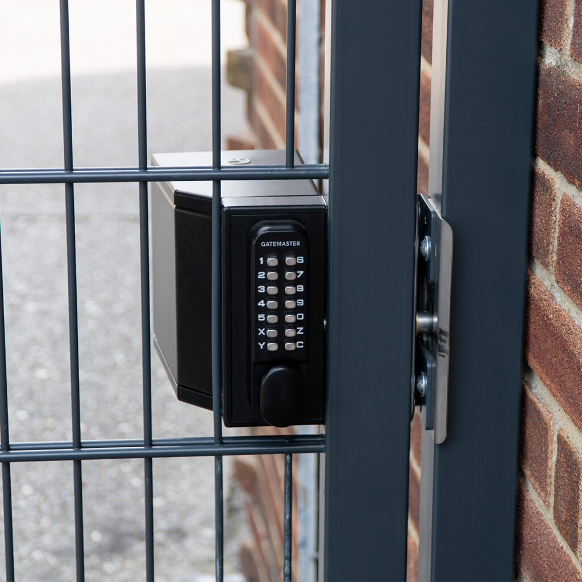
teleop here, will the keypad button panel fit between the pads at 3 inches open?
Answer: yes
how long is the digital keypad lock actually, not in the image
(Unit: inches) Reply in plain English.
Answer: About 8 inches.
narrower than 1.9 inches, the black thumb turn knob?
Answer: yes
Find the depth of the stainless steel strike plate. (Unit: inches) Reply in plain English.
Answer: The camera is 38 inches from the stainless steel strike plate.
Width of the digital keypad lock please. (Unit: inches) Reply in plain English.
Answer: About 5 inches.
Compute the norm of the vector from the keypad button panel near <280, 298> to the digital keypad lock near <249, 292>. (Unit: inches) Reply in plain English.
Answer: That's roughly 1 inch.
